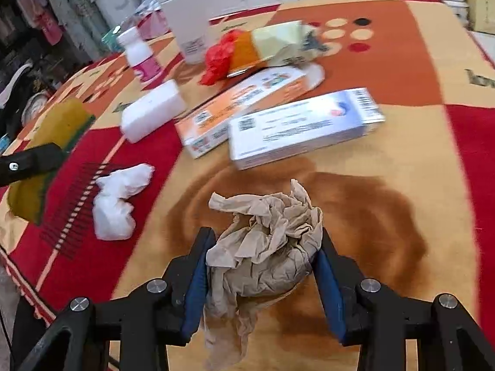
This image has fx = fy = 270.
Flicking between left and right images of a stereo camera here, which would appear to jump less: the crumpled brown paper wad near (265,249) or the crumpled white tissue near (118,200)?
The crumpled white tissue.

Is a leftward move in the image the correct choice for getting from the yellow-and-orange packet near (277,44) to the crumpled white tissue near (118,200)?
Yes.

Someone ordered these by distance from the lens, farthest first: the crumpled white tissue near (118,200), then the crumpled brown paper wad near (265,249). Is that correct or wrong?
Correct.

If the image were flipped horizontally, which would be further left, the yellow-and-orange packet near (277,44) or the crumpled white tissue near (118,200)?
The yellow-and-orange packet.

